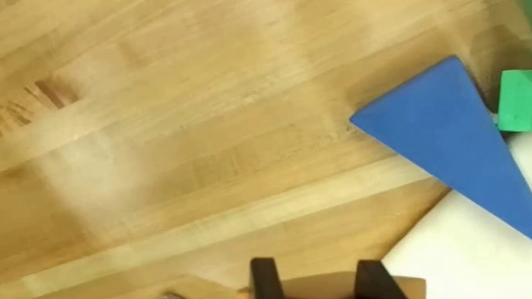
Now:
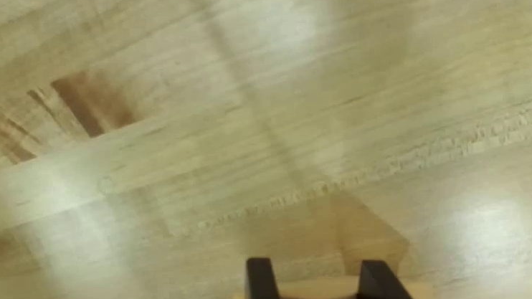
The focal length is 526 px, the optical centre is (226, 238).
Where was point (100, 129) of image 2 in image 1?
[63, 104]
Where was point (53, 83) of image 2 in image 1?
[35, 83]
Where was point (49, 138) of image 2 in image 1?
[37, 111]
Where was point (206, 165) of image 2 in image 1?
[120, 119]
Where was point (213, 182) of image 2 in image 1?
[125, 128]
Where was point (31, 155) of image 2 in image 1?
[29, 121]
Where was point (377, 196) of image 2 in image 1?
[207, 129]
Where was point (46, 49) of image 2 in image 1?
[30, 65]
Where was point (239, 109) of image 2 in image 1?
[131, 89]
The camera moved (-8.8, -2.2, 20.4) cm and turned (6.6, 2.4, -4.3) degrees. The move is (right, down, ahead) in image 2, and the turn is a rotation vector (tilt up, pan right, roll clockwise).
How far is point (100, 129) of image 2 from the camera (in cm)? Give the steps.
Match in image 1: (63, 104)
Lens distortion: small
Without the rotation = (63, 104) rotated by (-6.6, -2.4, 4.3) degrees = (51, 153)
Parallax in x = 51 - 100 = -49 px
Pixels from centre = 51 - 226 = -175 px
Depth = (focal length * move right - pixels from centre * move ahead) / parallax = (526 * (-8.8) - (-175) * 20.4) / (-49) = (-4628.8 - (-3570)) / (-49) = -1058.8 / (-49) = 21.6 cm
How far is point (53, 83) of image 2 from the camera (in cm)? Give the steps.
Match in image 1: (35, 83)
Lens distortion: small
Without the rotation = (35, 83) rotated by (-6.6, -2.4, 4.3) degrees = (25, 131)
Parallax in y = 131 - 83 = 48 px
Pixels from centre = 131 - 238 = -107 px
Depth = (focal length * move down - pixels from centre * move ahead) / parallax = (526 * (-2.2) - (-107) * 20.4) / 48 = (-1157.2 - (-2182.8)) / 48 = 1025.6 / 48 = 21.4 cm
